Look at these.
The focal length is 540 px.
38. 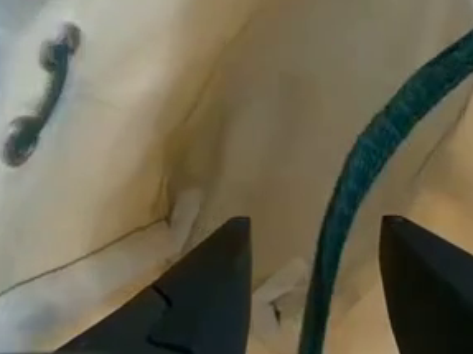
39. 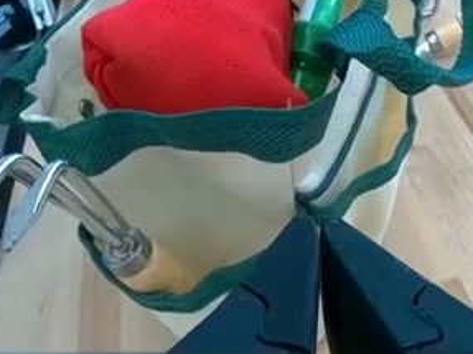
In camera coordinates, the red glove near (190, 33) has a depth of 175 mm.
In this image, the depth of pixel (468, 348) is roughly 57 mm.
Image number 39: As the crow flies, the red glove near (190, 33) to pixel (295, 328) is 130 mm.
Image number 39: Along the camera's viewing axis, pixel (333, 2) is 210 mm out.
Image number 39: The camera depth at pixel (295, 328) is 64 mm.
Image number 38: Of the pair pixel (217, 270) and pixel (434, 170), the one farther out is pixel (434, 170).
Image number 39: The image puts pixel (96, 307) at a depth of 319 mm.
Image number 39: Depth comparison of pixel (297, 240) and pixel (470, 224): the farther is pixel (470, 224).
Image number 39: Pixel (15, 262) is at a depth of 369 mm.
